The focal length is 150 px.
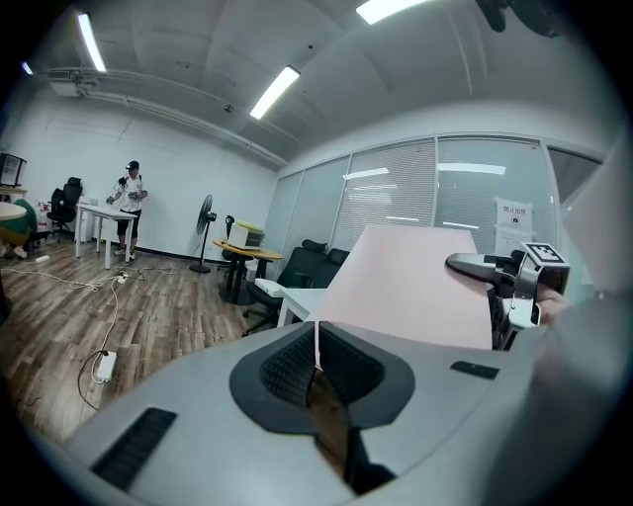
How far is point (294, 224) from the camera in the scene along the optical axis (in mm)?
2407

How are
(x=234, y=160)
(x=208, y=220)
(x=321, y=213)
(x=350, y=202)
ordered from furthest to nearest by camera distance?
(x=234, y=160) > (x=208, y=220) > (x=321, y=213) > (x=350, y=202)

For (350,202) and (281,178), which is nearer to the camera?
(350,202)

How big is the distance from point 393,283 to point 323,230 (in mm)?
1739

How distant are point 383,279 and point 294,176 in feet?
9.552

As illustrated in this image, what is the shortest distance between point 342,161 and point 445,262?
2094mm

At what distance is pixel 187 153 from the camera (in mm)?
2164

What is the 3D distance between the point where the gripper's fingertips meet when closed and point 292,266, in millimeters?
1663

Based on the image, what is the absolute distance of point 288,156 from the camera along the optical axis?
9.878 ft

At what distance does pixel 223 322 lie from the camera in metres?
1.326

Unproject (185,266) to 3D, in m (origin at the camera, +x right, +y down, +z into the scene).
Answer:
(-2.428, 0.291, 2.312)

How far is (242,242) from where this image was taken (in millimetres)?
1537

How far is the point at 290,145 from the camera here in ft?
9.970

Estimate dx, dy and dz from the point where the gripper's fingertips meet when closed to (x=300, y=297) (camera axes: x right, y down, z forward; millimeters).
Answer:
(-73, 163, 559)

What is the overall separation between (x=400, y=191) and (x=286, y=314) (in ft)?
4.767

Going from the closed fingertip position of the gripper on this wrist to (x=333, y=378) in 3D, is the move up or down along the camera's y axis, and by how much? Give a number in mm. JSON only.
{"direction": "down", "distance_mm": 33}

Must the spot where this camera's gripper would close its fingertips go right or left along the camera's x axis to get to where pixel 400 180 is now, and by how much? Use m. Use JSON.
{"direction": "right", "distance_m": 0.849}

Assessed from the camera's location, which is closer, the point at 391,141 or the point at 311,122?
the point at 391,141

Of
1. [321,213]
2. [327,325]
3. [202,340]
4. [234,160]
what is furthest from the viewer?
[234,160]

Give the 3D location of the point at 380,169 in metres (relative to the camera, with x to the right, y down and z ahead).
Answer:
(0.732, -0.907, 1.466)

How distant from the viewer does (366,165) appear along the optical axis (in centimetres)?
160.0

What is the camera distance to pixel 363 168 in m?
1.625

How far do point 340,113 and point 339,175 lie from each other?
1.370 meters

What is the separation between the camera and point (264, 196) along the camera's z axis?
123.91 inches

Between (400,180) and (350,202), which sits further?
(350,202)

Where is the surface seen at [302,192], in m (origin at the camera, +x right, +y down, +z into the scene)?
(-0.202, -0.986, 2.404)

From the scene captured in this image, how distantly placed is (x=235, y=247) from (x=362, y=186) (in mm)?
1605
